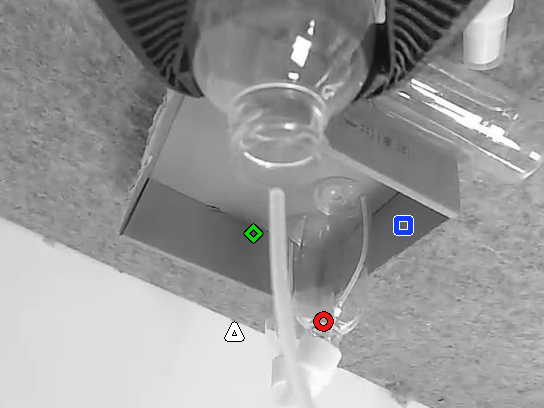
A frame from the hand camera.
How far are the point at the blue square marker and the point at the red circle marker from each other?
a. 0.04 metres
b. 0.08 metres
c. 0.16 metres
b
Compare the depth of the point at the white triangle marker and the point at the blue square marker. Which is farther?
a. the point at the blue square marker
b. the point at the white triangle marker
b
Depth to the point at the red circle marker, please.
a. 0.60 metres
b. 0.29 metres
b
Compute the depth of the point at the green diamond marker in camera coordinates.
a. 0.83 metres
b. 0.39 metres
b
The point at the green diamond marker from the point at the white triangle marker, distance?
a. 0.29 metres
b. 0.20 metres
b
